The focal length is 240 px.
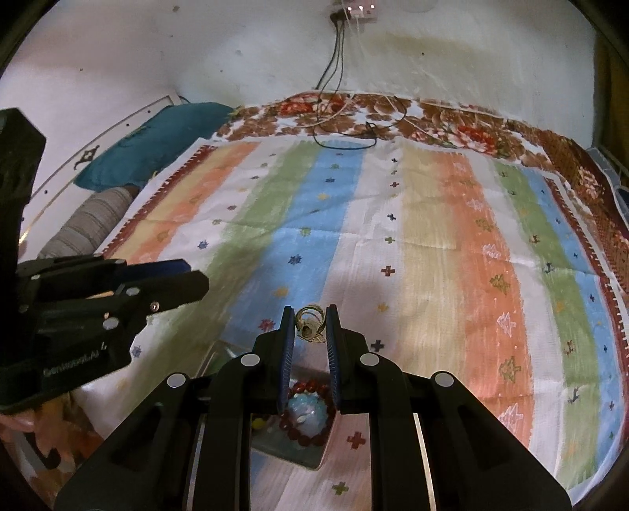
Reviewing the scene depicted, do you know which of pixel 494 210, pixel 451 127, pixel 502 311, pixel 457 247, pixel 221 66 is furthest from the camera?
pixel 221 66

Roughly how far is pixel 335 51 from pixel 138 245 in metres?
0.933

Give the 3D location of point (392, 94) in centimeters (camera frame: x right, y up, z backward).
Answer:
(30.3, 62.5, -74.1)

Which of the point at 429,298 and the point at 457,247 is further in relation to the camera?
the point at 457,247

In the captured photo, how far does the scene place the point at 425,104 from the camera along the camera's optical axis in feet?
2.254

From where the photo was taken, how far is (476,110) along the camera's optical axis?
2.140 feet

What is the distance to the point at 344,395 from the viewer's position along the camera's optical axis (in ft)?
0.222

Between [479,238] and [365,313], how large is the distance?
0.258 m

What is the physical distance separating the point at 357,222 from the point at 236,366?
367mm

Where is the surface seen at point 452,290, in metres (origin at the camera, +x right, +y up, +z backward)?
(0.196, -0.048, -0.300)

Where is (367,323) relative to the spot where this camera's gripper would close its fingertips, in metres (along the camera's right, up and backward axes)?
(0.065, -0.046, -0.160)

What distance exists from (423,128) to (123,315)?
84.6cm

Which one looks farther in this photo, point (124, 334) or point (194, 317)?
point (194, 317)

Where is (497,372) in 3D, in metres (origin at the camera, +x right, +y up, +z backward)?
(0.230, -0.145, -0.211)

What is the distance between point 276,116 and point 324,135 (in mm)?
279

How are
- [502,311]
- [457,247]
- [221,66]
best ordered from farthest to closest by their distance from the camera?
[221,66] > [457,247] > [502,311]

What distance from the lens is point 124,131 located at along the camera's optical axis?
0.723 meters

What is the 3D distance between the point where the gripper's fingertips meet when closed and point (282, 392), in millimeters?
61

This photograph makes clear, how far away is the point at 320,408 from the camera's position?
0.732 ft

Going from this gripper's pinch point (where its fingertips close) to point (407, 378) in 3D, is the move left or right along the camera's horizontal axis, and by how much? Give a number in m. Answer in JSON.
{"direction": "right", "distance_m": 0.032}

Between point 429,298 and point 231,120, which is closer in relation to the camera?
point 429,298

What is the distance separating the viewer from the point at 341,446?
0.627 ft

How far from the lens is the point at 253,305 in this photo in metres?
0.328

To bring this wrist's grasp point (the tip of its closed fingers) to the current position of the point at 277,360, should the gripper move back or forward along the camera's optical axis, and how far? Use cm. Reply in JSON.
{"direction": "back", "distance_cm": 4.8}

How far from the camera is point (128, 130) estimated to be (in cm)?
74.1

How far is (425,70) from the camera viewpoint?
0.631 m

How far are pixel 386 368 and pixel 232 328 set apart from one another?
273 mm
